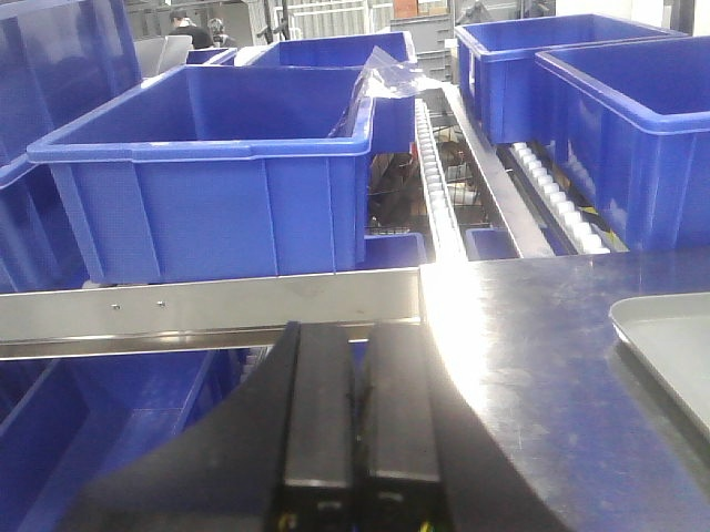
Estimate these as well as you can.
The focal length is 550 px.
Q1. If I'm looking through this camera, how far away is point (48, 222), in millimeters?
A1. 656 mm

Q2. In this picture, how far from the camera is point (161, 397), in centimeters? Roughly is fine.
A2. 117 cm

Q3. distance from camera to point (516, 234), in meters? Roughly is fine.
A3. 0.65 m

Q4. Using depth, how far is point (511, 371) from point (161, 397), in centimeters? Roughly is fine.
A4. 96 cm

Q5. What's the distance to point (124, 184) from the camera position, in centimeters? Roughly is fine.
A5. 57 cm

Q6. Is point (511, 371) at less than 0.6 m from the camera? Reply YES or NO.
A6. YES

